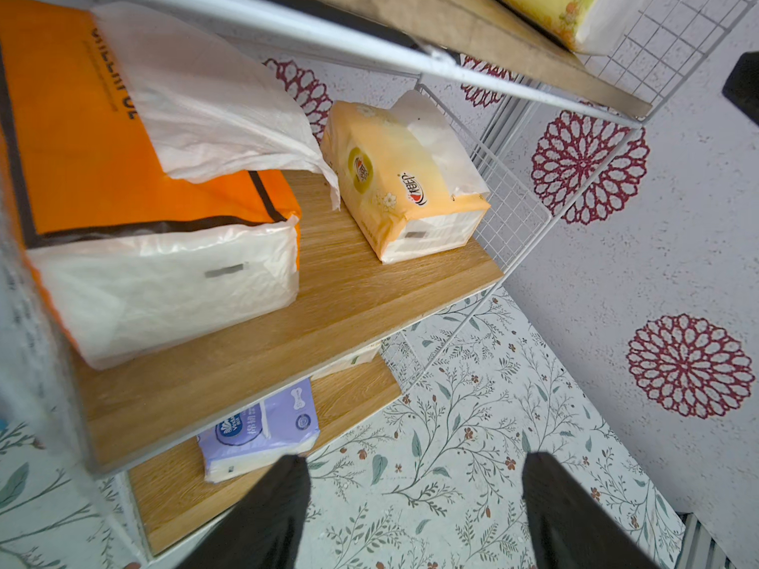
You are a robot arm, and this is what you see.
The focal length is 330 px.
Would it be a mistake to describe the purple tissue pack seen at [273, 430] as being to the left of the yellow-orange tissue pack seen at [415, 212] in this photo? no
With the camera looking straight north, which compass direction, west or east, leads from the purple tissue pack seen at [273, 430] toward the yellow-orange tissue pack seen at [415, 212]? east
